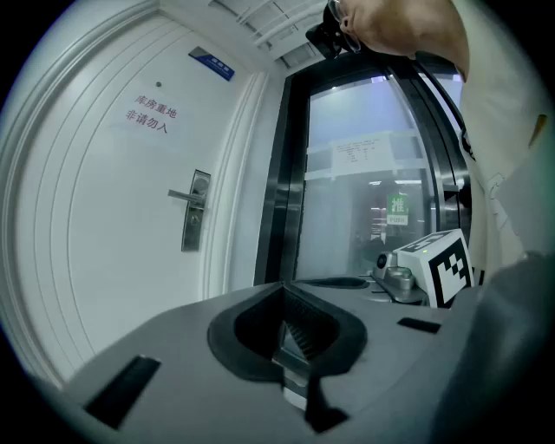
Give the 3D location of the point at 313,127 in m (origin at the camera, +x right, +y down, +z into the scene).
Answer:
(0.243, -0.660, 0.778)

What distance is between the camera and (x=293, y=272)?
2.340ft

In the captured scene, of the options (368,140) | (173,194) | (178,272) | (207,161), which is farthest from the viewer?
(368,140)

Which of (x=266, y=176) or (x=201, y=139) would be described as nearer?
(x=201, y=139)

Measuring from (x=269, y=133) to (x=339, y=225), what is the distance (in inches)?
27.81

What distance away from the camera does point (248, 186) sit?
2.130 feet

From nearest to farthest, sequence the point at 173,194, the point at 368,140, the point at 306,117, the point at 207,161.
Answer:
the point at 173,194 → the point at 207,161 → the point at 368,140 → the point at 306,117

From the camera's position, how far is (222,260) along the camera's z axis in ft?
1.75

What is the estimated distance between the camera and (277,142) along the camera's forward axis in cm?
77.6

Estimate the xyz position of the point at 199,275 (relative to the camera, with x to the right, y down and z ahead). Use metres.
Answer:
(-0.341, 0.231, 0.489)

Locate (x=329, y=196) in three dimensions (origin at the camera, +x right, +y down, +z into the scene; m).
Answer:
(0.273, -0.136, 0.672)

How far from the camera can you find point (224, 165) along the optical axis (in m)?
0.54

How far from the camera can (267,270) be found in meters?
0.68

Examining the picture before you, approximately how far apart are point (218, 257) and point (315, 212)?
53.5cm

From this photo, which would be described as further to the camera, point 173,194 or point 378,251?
point 378,251

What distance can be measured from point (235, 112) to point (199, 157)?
343mm

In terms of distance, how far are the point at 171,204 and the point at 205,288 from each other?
0.37 metres

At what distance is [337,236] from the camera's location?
0.62 m

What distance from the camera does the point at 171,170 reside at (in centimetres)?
38.9

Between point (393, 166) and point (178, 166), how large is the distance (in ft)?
3.13

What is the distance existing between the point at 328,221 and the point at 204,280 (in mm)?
651

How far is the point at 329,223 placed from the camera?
655mm

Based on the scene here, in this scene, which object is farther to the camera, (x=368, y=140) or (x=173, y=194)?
(x=368, y=140)
